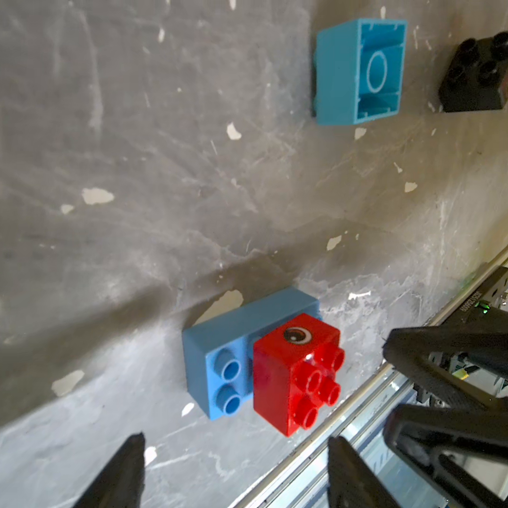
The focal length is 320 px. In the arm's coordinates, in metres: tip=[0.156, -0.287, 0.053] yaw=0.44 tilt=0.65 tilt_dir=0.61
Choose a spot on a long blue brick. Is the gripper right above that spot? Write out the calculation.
Long blue brick: at (217, 352)
Where the gripper would land: (163, 370)
Offset right in the picture ~ 0.015 m
Offset up in the picture ~ 0.013 m
Picture right, in the arm's axes = (cos(yaw), sin(yaw)) = (cos(0.44), sin(0.44)) = (0.905, 0.426)
Picture up, in the arm's axes = (-sin(yaw), cos(yaw)) = (-0.426, 0.905)
Move = offset right * picture right + offset up * picture up = 0.015 * (0.905, 0.426) + 0.013 * (-0.426, 0.905) = (0.008, 0.018) m
Goal = tip + move = (0.156, -0.287) + (0.008, 0.018) = (0.164, -0.269) m
Distance to move = sqrt(0.008**2 + 0.018**2) = 0.01970 m
Lined up (within 0.02 m)? 0.01970 < 0.02, so yes
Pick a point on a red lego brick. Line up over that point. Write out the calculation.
Red lego brick: at (298, 372)
Where the gripper would land: (163, 370)
Offset right in the picture ~ 0.034 m
Offset up in the picture ~ 0.011 m
Picture right, in the arm's axes = (cos(yaw), sin(yaw)) = (cos(0.44), sin(0.44)) = (0.905, 0.426)
Picture up, in the arm's axes = (-sin(yaw), cos(yaw)) = (-0.426, 0.905)
Move = offset right * picture right + offset up * picture up = 0.034 * (0.905, 0.426) + 0.011 * (-0.426, 0.905) = (0.026, 0.024) m
Goal = tip + move = (0.156, -0.287) + (0.026, 0.024) = (0.182, -0.263) m
Distance to move = sqrt(0.026**2 + 0.024**2) = 0.035 m
Lined up before moving (within 0.02 m)? 0.035 >= 0.02, so no
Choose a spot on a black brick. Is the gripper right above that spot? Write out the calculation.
Black brick: at (482, 71)
Where the gripper would land: (163, 370)
Offset right in the picture ~ 0.198 m
Offset up in the picture ~ 0.119 m
Picture right, in the arm's axes = (cos(yaw), sin(yaw)) = (cos(0.44), sin(0.44)) = (0.905, 0.426)
Picture up, in the arm's axes = (-sin(yaw), cos(yaw)) = (-0.426, 0.905)
Move = offset right * picture right + offset up * picture up = 0.198 * (0.905, 0.426) + 0.119 * (-0.426, 0.905) = (0.128, 0.192) m
Goal = tip + move = (0.156, -0.287) + (0.128, 0.192) = (0.284, -0.095) m
Distance to move = sqrt(0.128**2 + 0.192**2) = 0.231 m
Lined up (within 0.02 m)? 0.231 >= 0.02, so no
